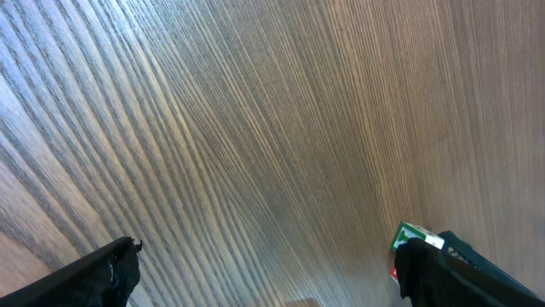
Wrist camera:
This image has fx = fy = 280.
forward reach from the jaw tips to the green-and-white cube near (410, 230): 0.14 metres.
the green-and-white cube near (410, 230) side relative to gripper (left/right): Right.
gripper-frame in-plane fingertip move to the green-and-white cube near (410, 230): Right 0.13 metres / down 0.11 metres.
